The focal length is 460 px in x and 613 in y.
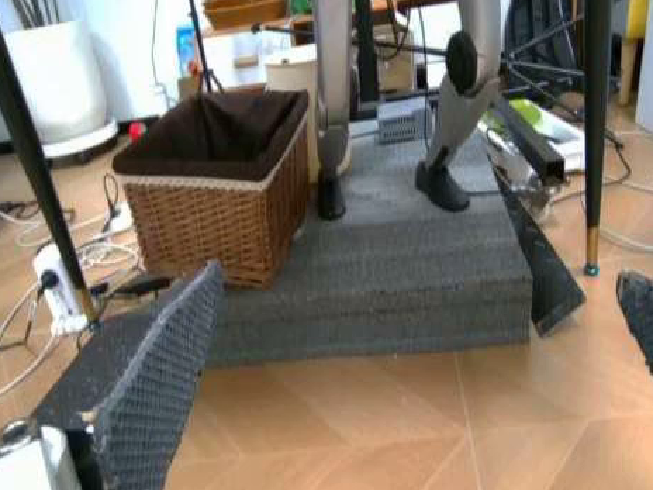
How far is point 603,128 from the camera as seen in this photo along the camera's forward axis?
0.824 metres

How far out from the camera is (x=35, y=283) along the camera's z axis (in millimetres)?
1467

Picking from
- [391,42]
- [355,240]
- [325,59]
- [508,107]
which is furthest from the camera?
[391,42]

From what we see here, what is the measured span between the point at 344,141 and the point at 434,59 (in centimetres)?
146.5

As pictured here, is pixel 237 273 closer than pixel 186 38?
Yes

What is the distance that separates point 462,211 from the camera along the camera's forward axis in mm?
1081

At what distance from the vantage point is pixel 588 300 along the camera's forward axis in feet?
3.068

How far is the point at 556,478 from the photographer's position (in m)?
0.650

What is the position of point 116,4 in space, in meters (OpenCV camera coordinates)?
(-1.104, -0.949, 2.548)

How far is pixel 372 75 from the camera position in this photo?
1831mm

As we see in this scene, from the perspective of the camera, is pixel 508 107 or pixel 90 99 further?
pixel 90 99

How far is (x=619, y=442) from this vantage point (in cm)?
66.9

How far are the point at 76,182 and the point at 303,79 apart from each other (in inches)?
55.94

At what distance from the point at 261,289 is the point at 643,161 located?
1283 mm

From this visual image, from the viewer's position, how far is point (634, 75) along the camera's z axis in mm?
1809

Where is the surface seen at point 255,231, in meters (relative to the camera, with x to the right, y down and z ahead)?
(-0.142, -0.020, 0.946)

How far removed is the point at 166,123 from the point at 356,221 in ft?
1.578
